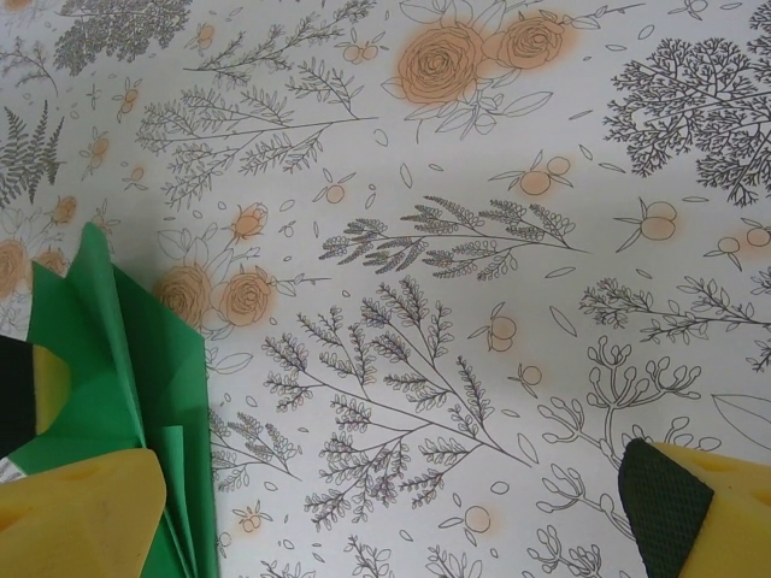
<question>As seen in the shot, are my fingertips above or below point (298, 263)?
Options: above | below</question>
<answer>below</answer>
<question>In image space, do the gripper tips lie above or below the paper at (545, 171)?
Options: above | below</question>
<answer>below</answer>
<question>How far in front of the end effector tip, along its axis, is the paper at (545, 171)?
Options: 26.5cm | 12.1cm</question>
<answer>12.1cm</answer>
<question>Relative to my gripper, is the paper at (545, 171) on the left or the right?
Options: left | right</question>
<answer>right</answer>
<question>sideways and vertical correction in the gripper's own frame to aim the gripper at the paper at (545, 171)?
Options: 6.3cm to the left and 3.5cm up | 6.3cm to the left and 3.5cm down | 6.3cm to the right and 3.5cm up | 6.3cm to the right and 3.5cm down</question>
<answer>6.3cm to the right and 3.5cm up</answer>
